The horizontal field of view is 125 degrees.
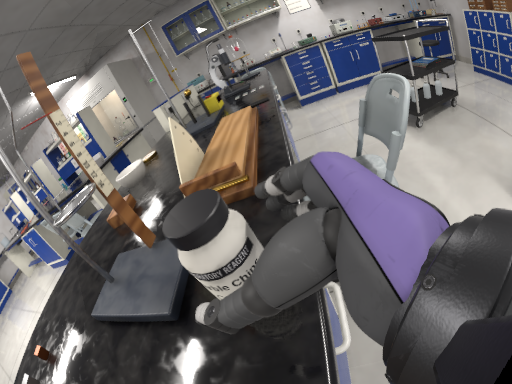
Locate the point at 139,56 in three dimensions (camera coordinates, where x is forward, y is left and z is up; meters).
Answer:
(3.356, 2.084, 2.423)

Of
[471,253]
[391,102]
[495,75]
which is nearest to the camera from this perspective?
[471,253]

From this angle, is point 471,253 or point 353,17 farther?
point 353,17

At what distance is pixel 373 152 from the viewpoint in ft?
5.99

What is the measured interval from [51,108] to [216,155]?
0.37 meters

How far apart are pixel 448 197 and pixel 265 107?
1.26 meters

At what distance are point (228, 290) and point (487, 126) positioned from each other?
2509 mm

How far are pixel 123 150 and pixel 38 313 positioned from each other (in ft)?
9.46

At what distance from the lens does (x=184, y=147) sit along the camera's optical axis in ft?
1.67

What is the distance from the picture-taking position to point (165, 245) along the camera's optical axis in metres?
0.37

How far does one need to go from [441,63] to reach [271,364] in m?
2.68

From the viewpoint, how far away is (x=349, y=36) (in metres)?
2.71

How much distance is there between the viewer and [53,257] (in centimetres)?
270.4

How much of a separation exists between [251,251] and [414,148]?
6.486 feet

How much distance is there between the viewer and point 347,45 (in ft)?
9.16

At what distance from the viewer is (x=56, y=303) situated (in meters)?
0.41

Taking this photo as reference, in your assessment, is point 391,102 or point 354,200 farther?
point 391,102

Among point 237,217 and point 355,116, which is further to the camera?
point 355,116

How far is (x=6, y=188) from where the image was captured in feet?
14.22

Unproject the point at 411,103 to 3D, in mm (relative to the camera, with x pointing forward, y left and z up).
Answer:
(1887, -1565, 890)

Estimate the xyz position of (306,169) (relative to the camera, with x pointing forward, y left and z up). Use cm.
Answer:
(12.3, -2.7, 1.2)

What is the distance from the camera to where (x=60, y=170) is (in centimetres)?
240.2

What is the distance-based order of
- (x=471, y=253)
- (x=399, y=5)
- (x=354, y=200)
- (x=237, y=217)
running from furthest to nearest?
(x=399, y=5)
(x=237, y=217)
(x=354, y=200)
(x=471, y=253)
